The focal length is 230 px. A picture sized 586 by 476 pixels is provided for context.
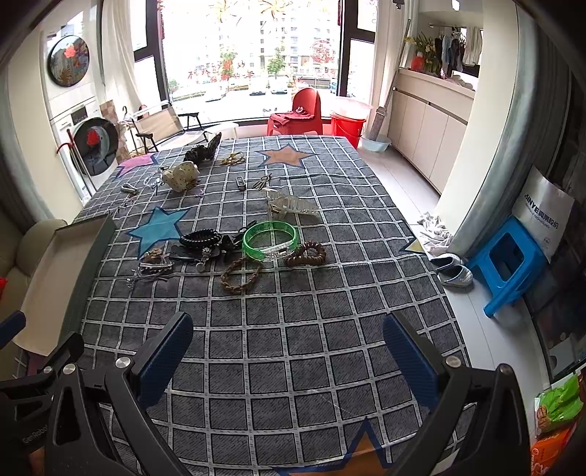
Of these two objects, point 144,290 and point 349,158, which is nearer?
point 144,290

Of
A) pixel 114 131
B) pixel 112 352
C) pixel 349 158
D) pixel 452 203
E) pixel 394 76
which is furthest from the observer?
pixel 394 76

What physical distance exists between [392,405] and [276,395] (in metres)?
0.12

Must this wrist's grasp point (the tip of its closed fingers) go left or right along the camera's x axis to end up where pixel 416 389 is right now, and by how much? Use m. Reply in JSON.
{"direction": "right", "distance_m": 0.050}

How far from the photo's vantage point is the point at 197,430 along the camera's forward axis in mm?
156

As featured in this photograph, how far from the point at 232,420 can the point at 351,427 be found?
116 millimetres

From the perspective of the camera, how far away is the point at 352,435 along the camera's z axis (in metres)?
0.16

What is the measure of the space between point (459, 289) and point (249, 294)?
1.13 m

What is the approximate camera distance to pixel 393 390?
7.24 inches

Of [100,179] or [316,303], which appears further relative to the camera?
[100,179]

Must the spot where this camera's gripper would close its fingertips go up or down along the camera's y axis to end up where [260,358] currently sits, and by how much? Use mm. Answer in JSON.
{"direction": "down", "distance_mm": 76}

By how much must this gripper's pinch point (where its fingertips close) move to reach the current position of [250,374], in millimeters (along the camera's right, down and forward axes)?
(-38, 89, 73)

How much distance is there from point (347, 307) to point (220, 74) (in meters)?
2.26

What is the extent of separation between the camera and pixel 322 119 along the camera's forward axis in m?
1.81

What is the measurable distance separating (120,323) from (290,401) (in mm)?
234

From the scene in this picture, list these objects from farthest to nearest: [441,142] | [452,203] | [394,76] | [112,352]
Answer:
[394,76] → [441,142] → [452,203] → [112,352]

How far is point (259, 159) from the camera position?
51.1 centimetres

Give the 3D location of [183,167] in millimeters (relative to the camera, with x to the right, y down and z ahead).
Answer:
(-214, -172, 410)

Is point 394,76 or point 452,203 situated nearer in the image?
point 452,203

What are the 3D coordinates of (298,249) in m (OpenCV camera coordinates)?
(0.016, -0.002, 0.300)

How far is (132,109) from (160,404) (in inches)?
92.09

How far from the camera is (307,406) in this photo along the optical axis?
18.0cm

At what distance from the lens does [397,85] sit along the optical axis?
4.751ft

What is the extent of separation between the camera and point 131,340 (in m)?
0.22

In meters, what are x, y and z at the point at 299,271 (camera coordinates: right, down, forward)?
(0.016, 0.028, 0.290)

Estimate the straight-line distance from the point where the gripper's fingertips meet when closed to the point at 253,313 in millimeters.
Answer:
131

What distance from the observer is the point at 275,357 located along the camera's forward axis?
215 mm
